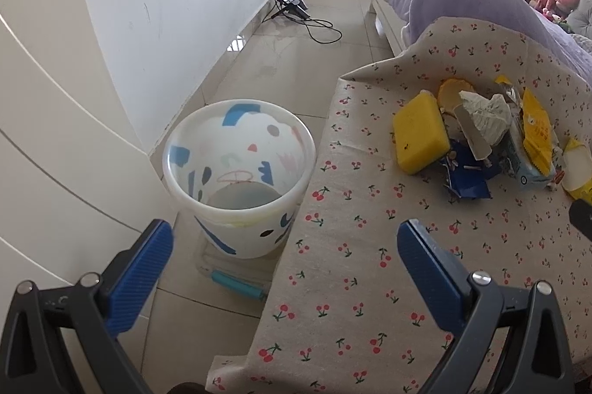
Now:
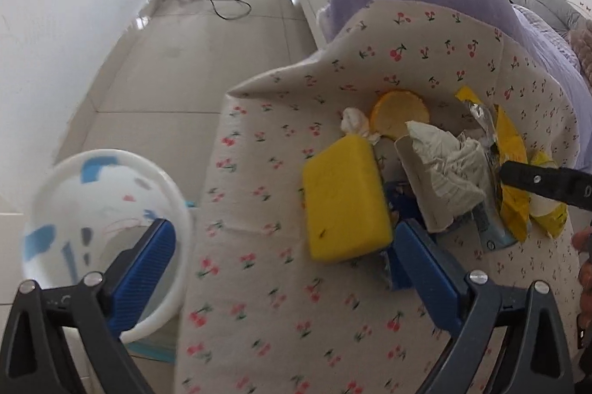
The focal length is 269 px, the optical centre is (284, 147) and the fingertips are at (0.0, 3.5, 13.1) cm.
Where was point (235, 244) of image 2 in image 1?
[348, 154]
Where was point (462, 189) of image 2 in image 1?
[491, 118]
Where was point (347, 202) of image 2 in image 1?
[421, 127]
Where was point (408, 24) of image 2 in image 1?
[459, 32]
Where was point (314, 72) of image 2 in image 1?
[400, 63]
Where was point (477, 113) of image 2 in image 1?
[510, 93]
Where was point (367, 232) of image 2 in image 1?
[433, 136]
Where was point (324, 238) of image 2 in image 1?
[407, 149]
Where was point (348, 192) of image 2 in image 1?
[422, 120]
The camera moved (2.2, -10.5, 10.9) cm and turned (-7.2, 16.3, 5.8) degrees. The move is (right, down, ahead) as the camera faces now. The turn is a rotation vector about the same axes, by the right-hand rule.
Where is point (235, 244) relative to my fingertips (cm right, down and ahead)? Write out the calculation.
In image 1: (348, 154)
Lens distortion: small
Without the rotation = (348, 154) rotated by (7.2, -16.3, -5.8) degrees = (269, 118)
Shift in y = 118 - 244 = -126 px
Pixels from centre = 118 - 147 = -29 px
Depth = (focal length × move down - pixels from centre × move ahead) / shift = (269 × (-10.5) - (-29) × 10.9) / (-126) = (-2824.5 - (-316.1)) / (-126) = -2508.4 / (-126) = 19.9 cm
Right of the camera ≈ -3.8 cm
Down from the camera ≈ 7.5 cm
Offset = (right, down, depth) - fingertips = (-3.8, 7.5, 19.9) - (0.0, 3.5, 13.1) = (-3.8, 4.0, 6.8) cm
Between the fingers? no
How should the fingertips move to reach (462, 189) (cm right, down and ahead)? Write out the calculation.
In image 1: (491, 118)
Lens distortion: too large to triangulate
Depth ≈ 15.1 cm
Right of the camera ≈ 12.1 cm
Down from the camera ≈ 2.8 cm
Offset = (right, down, depth) - fingertips = (12.1, 2.8, 15.1) - (0.0, 3.5, 13.1) = (12.1, -0.7, 2.0) cm
Between the fingers? no
